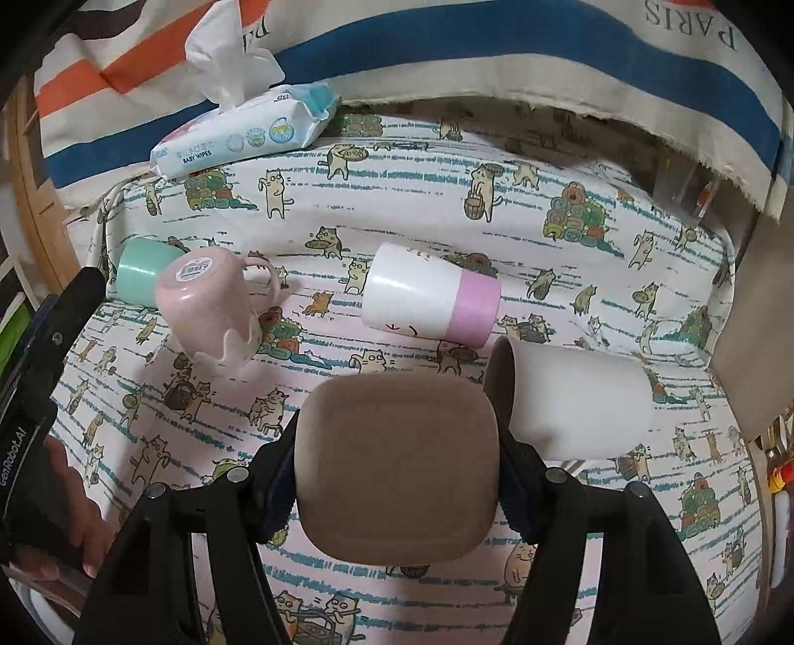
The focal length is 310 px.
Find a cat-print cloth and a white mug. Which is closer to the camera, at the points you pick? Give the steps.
Cat-print cloth: pixel (594, 269), depth: about 28.2 cm
White mug: pixel (415, 292), depth: about 23.6 cm
Compare the depths: 23.6 < 28.2
Closer to the camera: white mug
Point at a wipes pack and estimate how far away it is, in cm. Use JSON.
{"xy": [254, 119], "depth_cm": 20.8}
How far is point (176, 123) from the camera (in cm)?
25.2
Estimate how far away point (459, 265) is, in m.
0.302
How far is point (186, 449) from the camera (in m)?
0.188
